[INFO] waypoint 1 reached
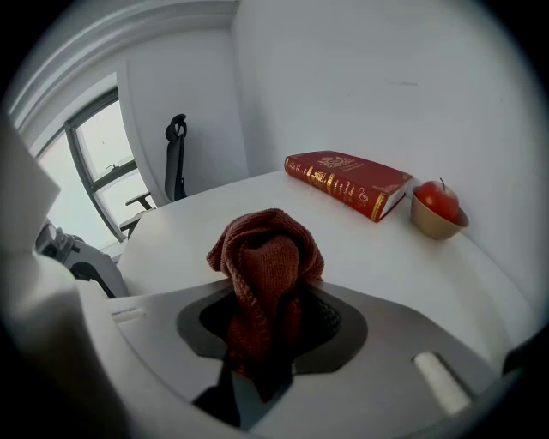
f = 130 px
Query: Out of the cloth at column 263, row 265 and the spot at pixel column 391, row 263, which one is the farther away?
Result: spot at pixel column 391, row 263
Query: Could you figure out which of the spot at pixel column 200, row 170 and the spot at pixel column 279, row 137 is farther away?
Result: spot at pixel column 200, row 170
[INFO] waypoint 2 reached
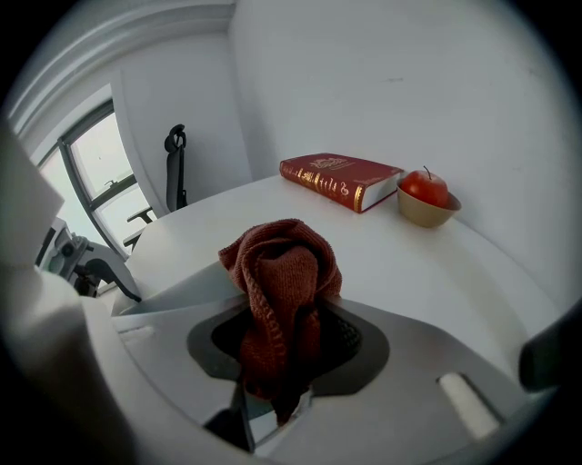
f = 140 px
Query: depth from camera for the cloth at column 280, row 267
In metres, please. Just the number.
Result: 0.082
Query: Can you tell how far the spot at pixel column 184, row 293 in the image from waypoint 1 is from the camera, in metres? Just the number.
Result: 0.060
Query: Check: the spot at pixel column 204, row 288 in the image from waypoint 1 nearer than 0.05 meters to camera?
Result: No
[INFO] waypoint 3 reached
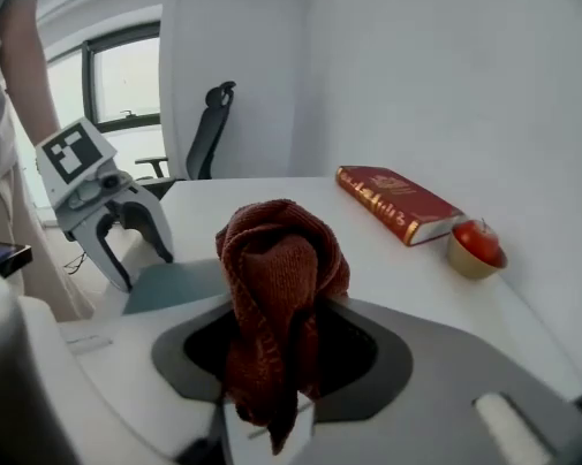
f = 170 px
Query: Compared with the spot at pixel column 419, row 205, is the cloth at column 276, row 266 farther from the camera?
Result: No
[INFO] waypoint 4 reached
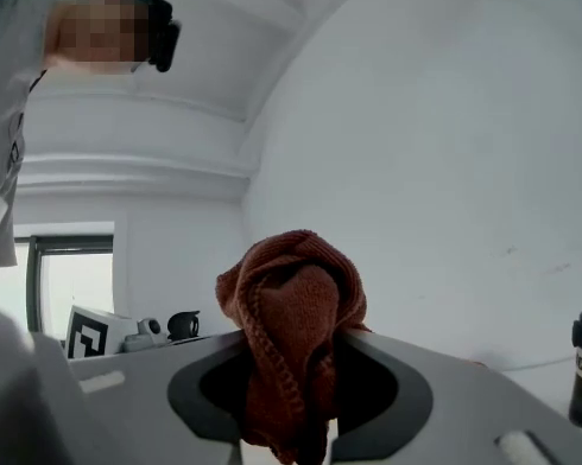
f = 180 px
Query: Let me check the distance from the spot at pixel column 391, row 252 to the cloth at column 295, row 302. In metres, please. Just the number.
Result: 0.579
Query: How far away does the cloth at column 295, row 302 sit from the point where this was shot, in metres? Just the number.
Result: 0.077
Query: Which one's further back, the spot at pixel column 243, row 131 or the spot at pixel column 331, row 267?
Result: spot at pixel column 243, row 131
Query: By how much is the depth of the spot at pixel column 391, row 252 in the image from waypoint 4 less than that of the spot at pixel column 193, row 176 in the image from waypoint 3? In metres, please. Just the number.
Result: 0.421
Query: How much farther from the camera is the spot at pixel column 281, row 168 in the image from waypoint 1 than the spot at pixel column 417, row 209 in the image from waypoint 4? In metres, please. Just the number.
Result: 0.284
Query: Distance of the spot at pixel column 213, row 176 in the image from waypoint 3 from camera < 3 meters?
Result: Yes
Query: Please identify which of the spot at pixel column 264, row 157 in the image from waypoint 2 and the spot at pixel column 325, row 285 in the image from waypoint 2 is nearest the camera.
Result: spot at pixel column 325, row 285 in the image from waypoint 2
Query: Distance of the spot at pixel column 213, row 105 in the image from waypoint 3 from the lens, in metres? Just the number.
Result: 0.876
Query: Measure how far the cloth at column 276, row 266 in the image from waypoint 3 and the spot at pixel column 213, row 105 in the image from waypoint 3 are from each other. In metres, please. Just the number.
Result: 1.240
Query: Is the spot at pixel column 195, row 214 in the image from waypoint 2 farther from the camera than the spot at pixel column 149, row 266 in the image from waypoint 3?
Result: Yes
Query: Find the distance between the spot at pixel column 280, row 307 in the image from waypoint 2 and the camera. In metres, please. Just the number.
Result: 0.073
